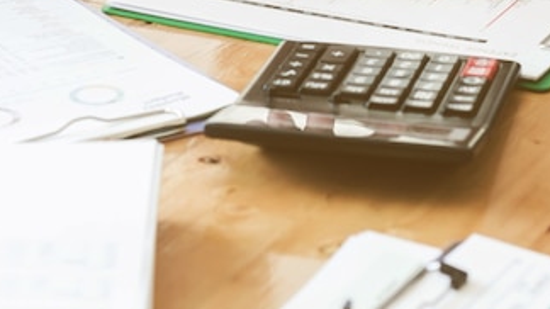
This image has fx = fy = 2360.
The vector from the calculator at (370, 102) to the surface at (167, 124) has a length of 0.4 ft.
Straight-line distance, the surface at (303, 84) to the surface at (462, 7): 0.6 ft.
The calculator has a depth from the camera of 4.0 ft.
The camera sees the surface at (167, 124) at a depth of 4.1 ft.
